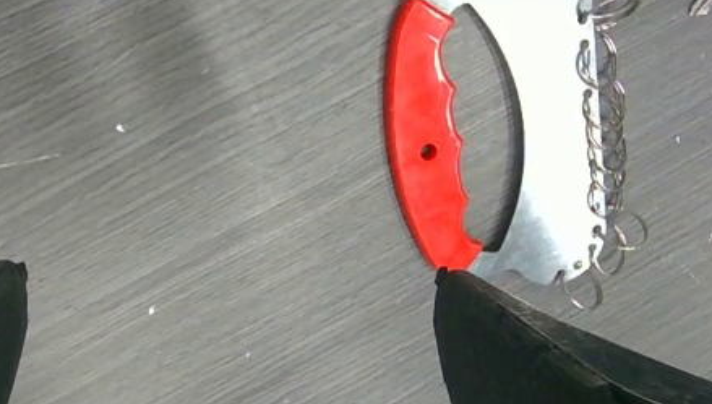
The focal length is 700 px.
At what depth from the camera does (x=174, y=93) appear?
0.241 metres

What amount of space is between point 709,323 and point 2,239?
0.331 metres

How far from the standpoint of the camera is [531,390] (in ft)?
0.344

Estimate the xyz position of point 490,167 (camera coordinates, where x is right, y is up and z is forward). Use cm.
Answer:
(5.3, 1.4, 30.0)

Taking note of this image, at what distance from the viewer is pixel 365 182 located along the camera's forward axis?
281mm

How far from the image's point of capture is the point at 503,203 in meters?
0.308

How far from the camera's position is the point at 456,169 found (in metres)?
0.289

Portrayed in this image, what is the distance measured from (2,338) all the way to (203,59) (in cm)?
14.1

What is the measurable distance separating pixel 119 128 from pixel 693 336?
0.296m

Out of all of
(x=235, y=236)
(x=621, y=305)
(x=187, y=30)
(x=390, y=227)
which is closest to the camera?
(x=187, y=30)

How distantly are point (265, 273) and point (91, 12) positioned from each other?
0.119m

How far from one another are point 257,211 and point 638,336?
0.204 metres

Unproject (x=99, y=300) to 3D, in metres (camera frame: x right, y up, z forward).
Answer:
(-0.097, -0.038, 0.255)

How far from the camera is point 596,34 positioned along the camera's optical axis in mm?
298

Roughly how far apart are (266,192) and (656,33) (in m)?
0.174

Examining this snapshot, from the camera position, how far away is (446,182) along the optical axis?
0.947 ft

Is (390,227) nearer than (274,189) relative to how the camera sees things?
No

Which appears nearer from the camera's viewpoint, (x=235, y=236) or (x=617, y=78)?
(x=235, y=236)

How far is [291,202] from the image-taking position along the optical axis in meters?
0.271

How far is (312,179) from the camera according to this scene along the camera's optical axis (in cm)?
27.2

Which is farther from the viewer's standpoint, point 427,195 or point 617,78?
point 617,78

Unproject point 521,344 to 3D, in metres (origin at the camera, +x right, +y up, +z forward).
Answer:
(0.024, -0.021, 0.108)

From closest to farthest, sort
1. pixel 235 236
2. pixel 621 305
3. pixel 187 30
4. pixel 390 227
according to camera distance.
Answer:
1. pixel 187 30
2. pixel 235 236
3. pixel 390 227
4. pixel 621 305
